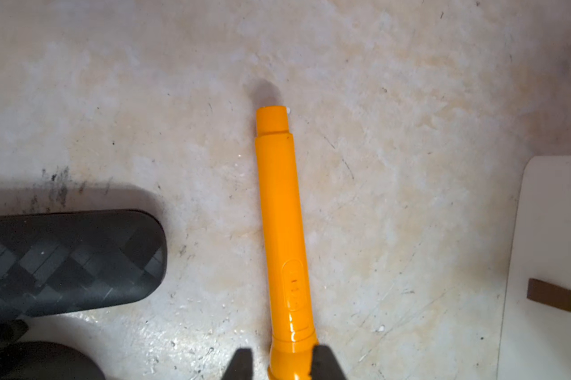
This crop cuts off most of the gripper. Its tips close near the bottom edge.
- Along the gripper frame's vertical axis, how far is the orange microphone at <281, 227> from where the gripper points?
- 40 millimeters down.
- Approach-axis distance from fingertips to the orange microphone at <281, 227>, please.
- About 133 millimeters.
